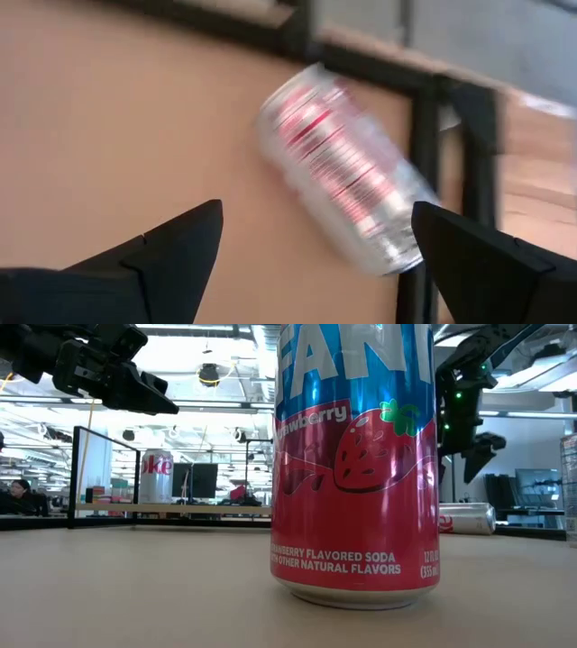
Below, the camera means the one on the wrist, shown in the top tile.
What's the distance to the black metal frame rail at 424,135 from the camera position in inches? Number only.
9.2
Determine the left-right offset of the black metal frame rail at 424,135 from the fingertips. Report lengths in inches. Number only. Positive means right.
3.7
